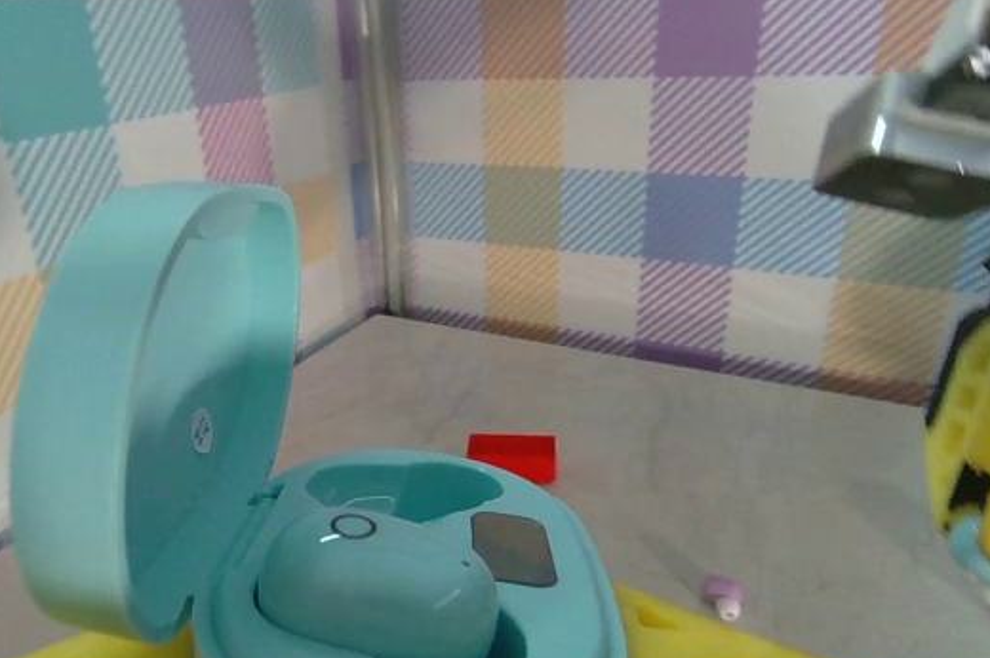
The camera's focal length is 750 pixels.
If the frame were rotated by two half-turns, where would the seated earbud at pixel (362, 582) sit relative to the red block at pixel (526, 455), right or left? left
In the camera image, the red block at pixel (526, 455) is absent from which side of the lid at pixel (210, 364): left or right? left
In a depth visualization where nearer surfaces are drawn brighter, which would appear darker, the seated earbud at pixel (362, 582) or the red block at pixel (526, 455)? the red block
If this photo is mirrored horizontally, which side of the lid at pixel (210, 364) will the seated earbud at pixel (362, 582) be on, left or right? left
